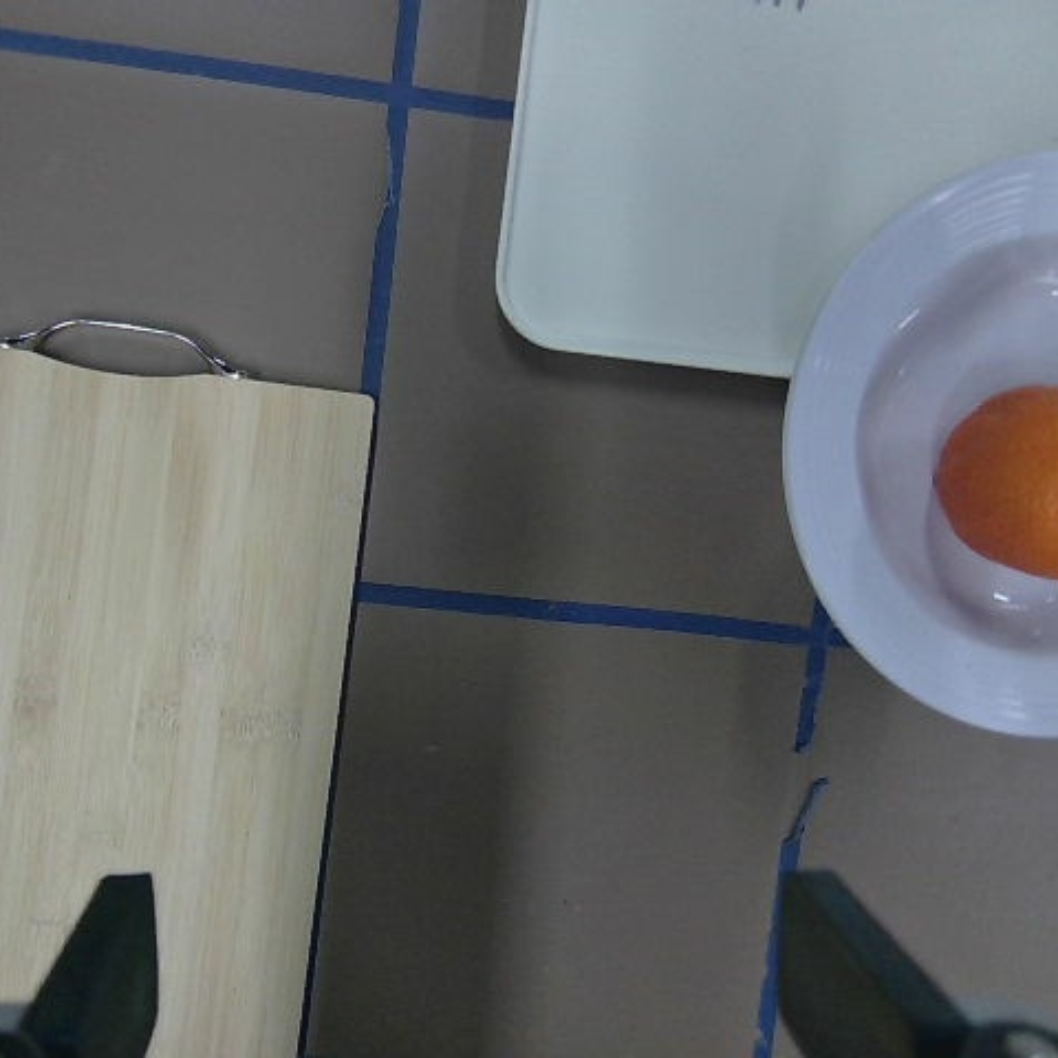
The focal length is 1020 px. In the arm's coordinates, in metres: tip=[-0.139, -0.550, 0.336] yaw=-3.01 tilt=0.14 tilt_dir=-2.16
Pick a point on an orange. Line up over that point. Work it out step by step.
Orange: pixel (1006, 472)
Spot straight below the gripper: (347, 647)
Error right in the picture ≈ 0.241 m
Error up in the picture ≈ 0.074 m
Picture right, in the arm's axes = (cos(yaw), sin(yaw)) = (cos(-3.01), sin(-3.01)) = (-0.991, -0.131)
Picture up, in the arm's axes = (-sin(yaw), cos(yaw)) = (0.131, -0.991)
Move = error right · picture right + error up · picture up = 0.241 · (-0.991, -0.131) + 0.074 · (0.131, -0.991) = (-0.229, -0.105) m
Target = tip + move = (-0.139, -0.550) + (-0.229, -0.105) = (-0.368, -0.655) m
Length of the move = √((-0.229)² + (-0.105)²) = 0.252 m
Lined up before the move (within 0.02 m)? 0.252 ≥ 0.02, so no
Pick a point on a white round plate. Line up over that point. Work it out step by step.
White round plate: pixel (953, 309)
Spot straight below the gripper: (347, 647)
Error right in the picture ≈ 0.235 m
Error up in the picture ≈ 0.139 m
Picture right, in the arm's axes = (cos(yaw), sin(yaw)) = (cos(-3.01), sin(-3.01)) = (-0.991, -0.131)
Picture up, in the arm's axes = (-sin(yaw), cos(yaw)) = (0.131, -0.991)
Move = error right · picture right + error up · picture up = 0.235 · (-0.991, -0.131) + 0.139 · (0.131, -0.991) = (-0.215, -0.169) m
Target = tip + move = (-0.139, -0.550) + (-0.215, -0.169) = (-0.354, -0.719) m
Length of the move = √((-0.215)² + (-0.169)²) = 0.273 m
Lined up before the move (within 0.02 m)? 0.273 ≥ 0.02, so no
